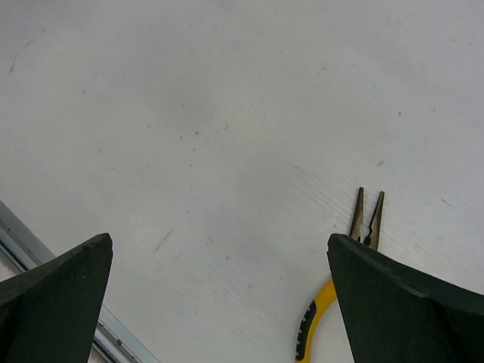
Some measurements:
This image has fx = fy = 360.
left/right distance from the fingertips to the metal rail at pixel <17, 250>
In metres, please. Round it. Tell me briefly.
Estimate: 0.21m to the left.
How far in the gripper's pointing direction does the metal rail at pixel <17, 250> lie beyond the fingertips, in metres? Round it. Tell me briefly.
The metal rail at pixel <17, 250> is 0.12m ahead.
